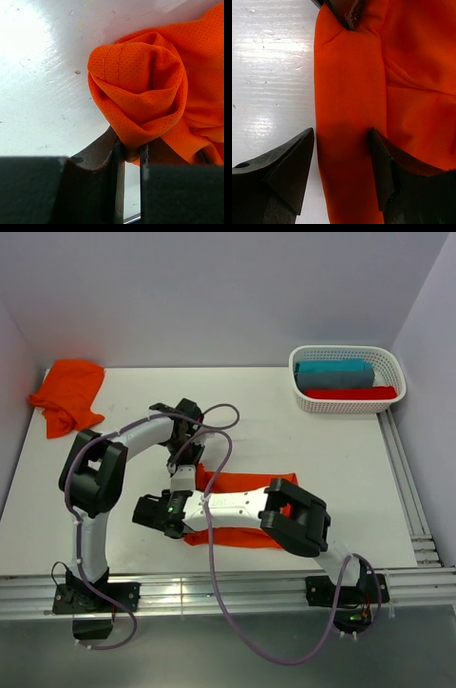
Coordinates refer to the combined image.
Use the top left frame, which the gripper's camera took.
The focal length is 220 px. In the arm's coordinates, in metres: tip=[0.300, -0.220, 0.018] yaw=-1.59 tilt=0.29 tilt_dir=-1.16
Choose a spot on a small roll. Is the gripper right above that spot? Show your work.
Small roll: pixel (140, 86)
Spot straight below the gripper: (132, 106)
Error right in the picture ≈ -0.001 m
Error up in the picture ≈ 0.045 m
Picture right, in the arm's axes = (cos(yaw), sin(yaw)) = (cos(-1.59), sin(-1.59)) = (-0.019, -1.000)
Picture up, in the arm's axes = (-sin(yaw), cos(yaw)) = (1.000, -0.019)
Move = error right * picture right + error up * picture up = -0.001 * (-0.019, -1.000) + 0.045 * (1.000, -0.019) = (0.045, 0.000) m
Goal = tip + move = (0.300, -0.220) + (0.045, 0.000) = (0.345, -0.220) m
Distance to move = sqrt(0.045^2 + 0.000^2) = 0.045 m
Lined up (within 0.02 m)? 0.045 >= 0.02, so no
